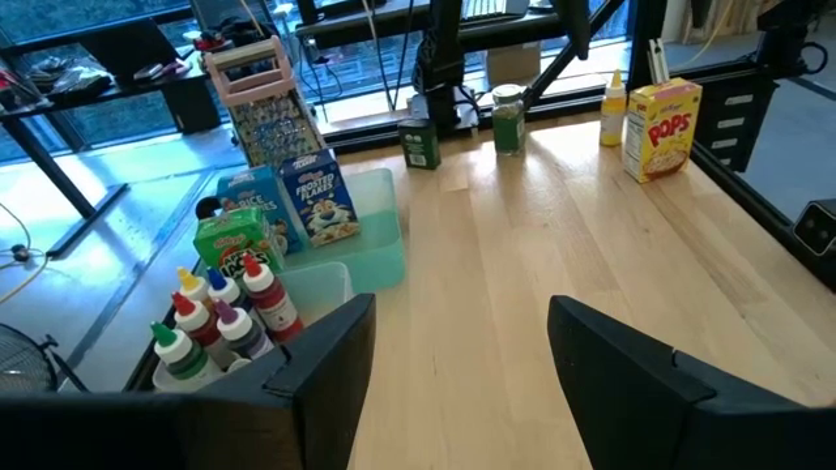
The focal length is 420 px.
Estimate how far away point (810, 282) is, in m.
0.420
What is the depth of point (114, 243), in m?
2.353
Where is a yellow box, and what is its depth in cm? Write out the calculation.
Pixel: (662, 111)
Endpoints: (653, 178), (667, 83)
Size in the image = sqrt((667 - 653)^2 + (178 - 83)^2) = 96 px
Actual size ≈ 12.7 cm
Depth = focal length * actual size / size in the image = 420 * 12.7 / 96 = 55.6 cm
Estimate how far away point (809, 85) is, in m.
2.438
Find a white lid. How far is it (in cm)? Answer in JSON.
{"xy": [173, 353], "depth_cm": 37.7}
